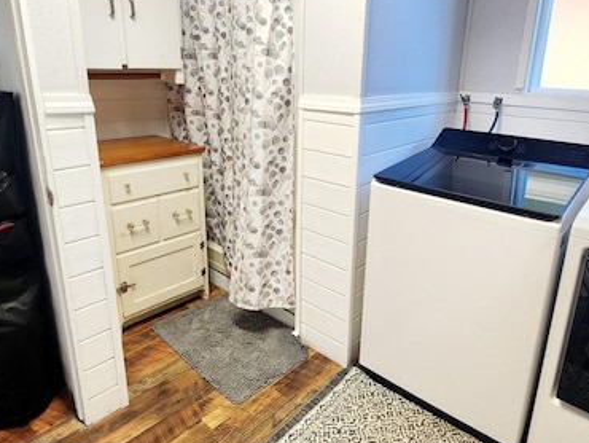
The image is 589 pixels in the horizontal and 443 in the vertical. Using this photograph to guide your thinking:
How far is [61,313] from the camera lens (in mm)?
1516

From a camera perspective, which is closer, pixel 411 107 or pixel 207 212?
pixel 411 107

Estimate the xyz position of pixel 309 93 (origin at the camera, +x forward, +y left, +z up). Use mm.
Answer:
(1646, -69, 549)

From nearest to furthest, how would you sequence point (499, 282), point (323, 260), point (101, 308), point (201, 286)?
point (499, 282) → point (101, 308) → point (323, 260) → point (201, 286)

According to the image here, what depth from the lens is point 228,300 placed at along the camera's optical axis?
2379 mm

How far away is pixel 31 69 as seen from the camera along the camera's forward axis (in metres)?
1.20

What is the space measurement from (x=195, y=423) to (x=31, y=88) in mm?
1288

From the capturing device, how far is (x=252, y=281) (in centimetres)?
206

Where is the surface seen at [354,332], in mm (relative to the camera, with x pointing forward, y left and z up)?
(1856, -278, -485)

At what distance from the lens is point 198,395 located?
5.72ft

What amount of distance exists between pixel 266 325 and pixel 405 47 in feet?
4.97

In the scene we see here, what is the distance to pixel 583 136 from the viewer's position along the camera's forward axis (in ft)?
5.72

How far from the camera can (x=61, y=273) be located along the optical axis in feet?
4.62

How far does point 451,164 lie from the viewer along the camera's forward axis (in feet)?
5.62

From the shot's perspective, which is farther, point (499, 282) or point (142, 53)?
point (142, 53)

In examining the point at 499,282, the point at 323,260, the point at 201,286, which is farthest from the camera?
the point at 201,286

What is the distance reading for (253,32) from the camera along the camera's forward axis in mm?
1779

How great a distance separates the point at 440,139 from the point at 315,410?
1323 millimetres

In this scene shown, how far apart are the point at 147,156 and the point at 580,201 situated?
181 cm

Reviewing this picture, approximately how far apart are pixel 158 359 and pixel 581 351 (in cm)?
166

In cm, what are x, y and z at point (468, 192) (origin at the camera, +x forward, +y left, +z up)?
(140, -63, 11)

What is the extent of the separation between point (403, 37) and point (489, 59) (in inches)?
26.6

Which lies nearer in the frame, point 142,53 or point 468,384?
point 468,384
